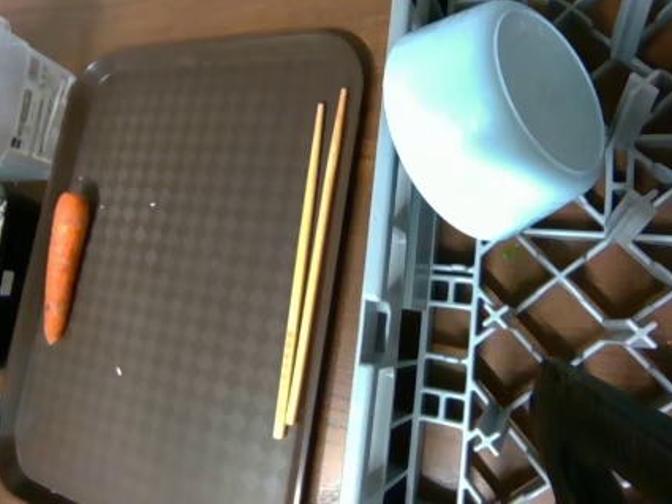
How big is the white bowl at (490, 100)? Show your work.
Real size ≈ 9.9 cm
Edges: (448, 18), (540, 217)
Apparent size = sqrt((540 - 448)^2 + (217 - 18)^2) = 219 px
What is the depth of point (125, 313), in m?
0.432
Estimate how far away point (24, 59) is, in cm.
46.0
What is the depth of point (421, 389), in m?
0.301
